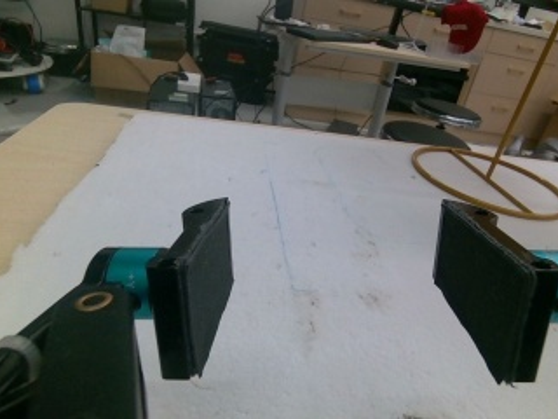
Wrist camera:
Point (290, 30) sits 138 cm from the camera.
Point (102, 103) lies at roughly 228 cm from the camera.
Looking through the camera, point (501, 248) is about 8 cm away.
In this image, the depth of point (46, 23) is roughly 269 cm.
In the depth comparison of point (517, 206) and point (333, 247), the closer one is point (333, 247).
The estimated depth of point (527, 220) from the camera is 32 cm.
